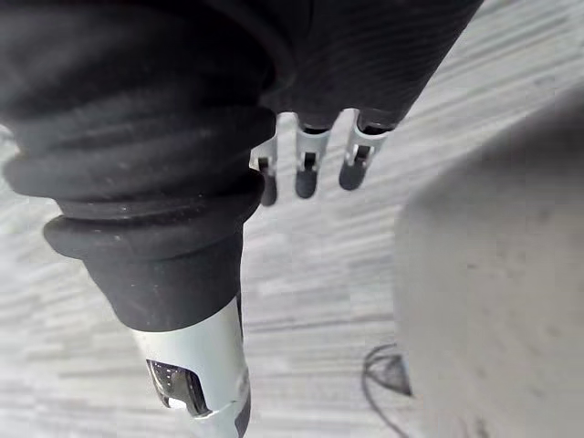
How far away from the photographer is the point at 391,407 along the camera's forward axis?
22.29 inches

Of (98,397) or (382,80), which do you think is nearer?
(382,80)

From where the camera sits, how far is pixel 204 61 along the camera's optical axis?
0.04m

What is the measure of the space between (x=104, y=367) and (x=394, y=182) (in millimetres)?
1078

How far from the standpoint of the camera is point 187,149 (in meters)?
0.04

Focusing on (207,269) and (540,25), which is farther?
(540,25)

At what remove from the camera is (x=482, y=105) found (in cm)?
51.6

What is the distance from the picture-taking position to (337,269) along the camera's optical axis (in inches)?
24.58

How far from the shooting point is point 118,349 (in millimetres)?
918

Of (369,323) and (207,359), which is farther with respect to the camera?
(369,323)

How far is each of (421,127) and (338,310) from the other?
16.61 inches

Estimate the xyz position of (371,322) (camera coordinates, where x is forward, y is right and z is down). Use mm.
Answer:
(589, 186, 197)

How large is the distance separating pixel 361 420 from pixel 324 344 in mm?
167

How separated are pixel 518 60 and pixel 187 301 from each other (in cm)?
70.3

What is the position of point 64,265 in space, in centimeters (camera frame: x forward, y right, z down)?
(106.8, -84.6, 13.5)

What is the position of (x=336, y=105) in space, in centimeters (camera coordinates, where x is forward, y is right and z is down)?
(8.6, 1.6, -3.8)

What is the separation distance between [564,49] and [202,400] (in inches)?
29.06

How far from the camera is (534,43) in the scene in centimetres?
48.7

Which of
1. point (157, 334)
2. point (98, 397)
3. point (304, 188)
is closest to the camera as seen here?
point (157, 334)

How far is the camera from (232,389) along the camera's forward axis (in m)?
0.07

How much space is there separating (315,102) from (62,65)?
0.06 metres

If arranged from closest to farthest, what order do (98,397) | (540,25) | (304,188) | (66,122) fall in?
(66,122) < (304,188) < (540,25) < (98,397)

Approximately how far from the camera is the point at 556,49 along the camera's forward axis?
18.60 inches
